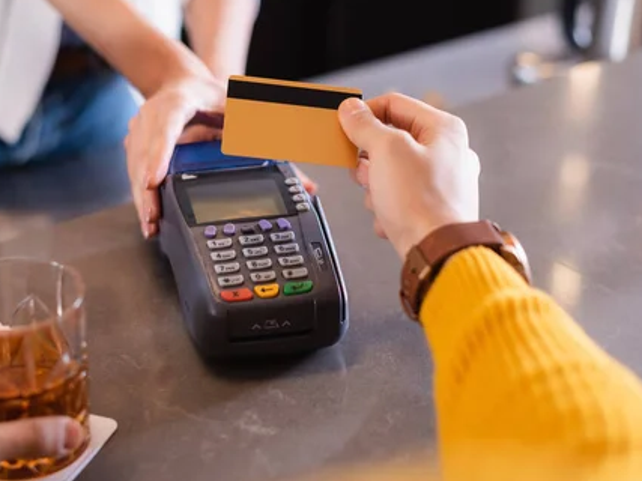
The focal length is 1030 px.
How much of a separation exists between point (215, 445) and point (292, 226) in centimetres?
19

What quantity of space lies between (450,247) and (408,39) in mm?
2325

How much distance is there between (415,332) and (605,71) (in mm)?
608

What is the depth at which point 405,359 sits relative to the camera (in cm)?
74

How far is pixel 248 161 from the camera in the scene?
33.2 inches

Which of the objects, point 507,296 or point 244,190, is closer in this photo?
point 507,296

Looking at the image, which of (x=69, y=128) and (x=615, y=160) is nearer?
(x=615, y=160)

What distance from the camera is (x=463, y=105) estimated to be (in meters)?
1.16

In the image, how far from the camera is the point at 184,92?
3.07ft

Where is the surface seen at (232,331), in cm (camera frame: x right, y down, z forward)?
(-6, 6, 71)

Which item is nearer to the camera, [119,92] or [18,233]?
[18,233]

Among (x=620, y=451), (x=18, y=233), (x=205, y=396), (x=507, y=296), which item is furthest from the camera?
(x=18, y=233)

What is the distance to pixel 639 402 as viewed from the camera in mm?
532

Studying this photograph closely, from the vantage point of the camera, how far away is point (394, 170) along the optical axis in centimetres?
71

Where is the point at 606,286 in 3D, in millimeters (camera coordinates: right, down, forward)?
(228, 37, 826)

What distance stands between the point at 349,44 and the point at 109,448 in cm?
226

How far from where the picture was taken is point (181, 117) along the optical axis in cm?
89

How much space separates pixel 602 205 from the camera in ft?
3.11

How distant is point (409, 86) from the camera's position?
1.81 metres

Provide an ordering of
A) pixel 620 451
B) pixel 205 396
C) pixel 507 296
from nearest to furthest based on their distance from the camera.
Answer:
pixel 620 451, pixel 507 296, pixel 205 396

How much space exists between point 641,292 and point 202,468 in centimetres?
38

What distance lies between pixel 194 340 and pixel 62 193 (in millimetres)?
477

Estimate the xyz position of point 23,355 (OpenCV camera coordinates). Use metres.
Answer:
(-0.18, 0.07, 0.62)
